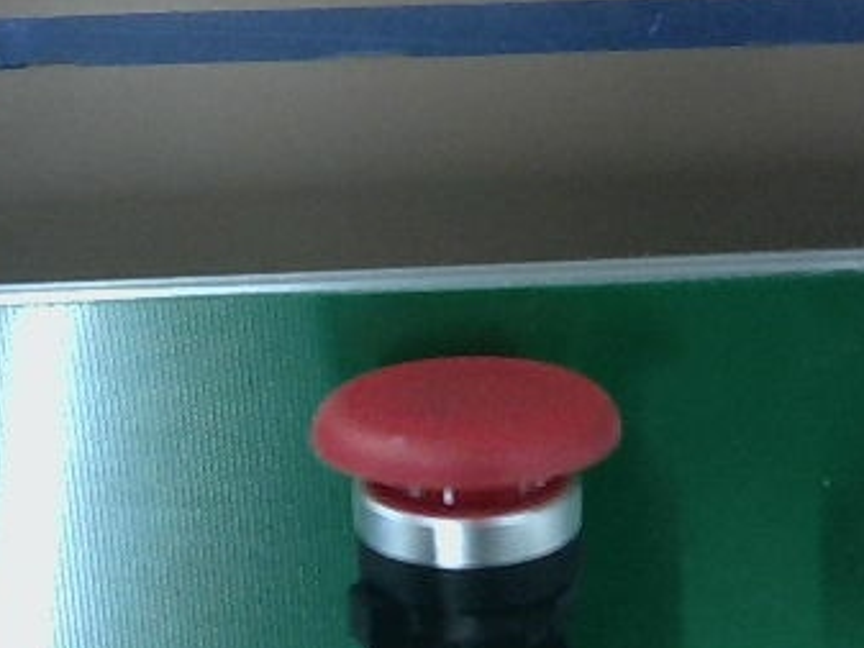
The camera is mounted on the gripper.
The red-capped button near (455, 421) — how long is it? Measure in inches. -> 1.7in.
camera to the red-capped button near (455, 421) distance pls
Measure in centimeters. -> Around 16.0cm.
